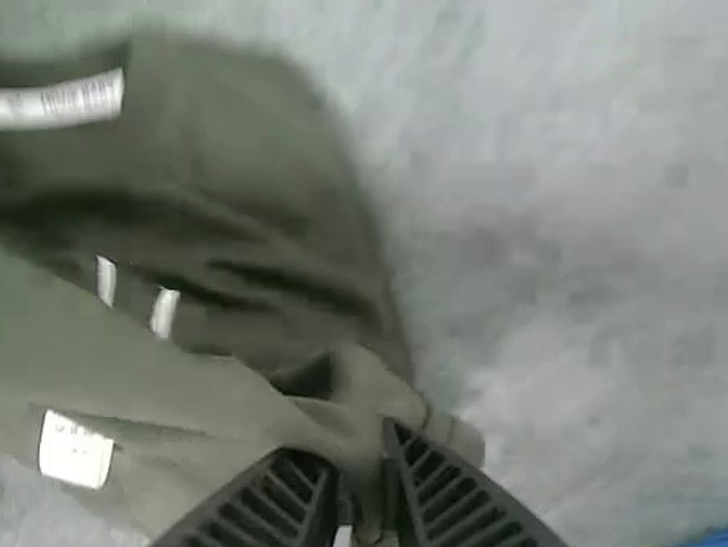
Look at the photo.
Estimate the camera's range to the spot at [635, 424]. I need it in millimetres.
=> 284mm
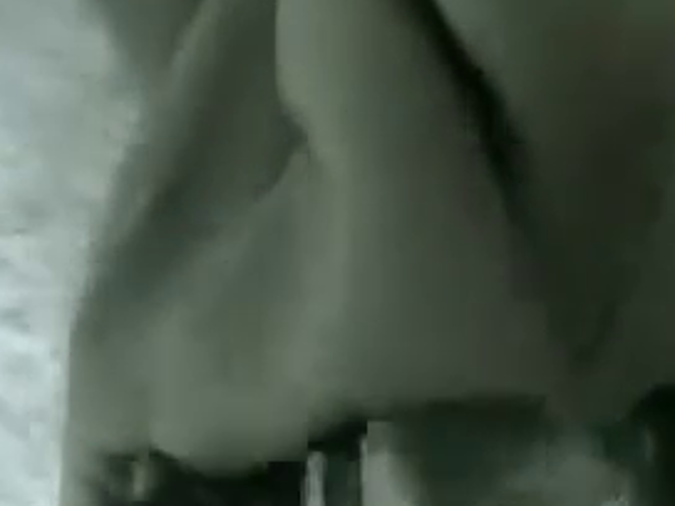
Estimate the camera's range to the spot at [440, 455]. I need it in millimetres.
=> 118mm
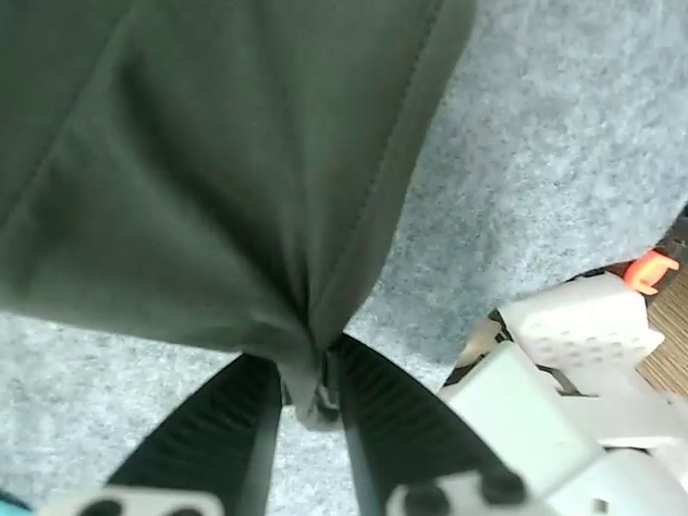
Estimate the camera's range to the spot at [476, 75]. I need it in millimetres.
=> 143mm
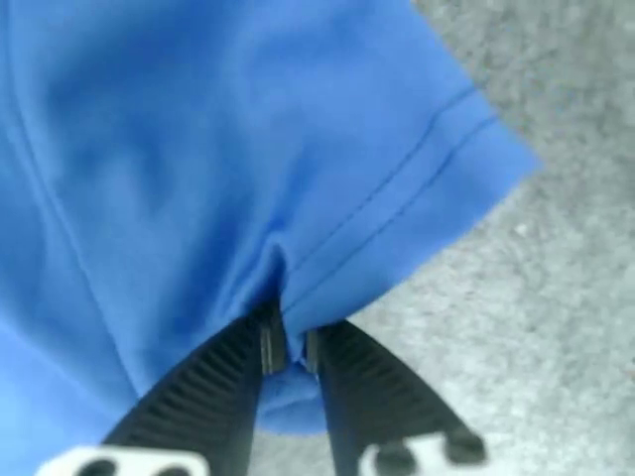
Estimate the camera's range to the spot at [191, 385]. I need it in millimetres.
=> 94mm
